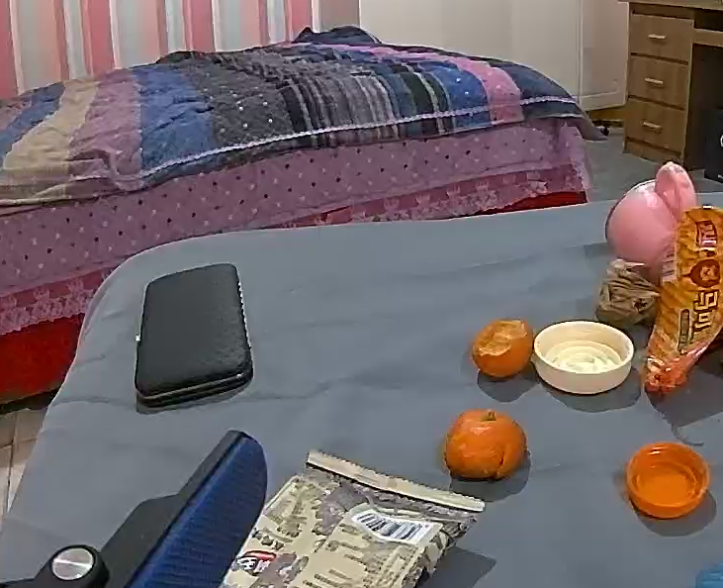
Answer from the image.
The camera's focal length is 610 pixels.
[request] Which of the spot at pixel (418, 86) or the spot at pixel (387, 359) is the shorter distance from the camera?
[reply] That's the spot at pixel (387, 359).
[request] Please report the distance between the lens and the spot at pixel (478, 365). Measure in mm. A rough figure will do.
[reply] I'd estimate 365mm.
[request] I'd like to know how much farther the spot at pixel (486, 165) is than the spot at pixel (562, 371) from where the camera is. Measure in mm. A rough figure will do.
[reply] Something like 1001mm.
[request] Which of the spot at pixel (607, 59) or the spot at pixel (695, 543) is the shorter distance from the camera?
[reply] The spot at pixel (695, 543) is in front.
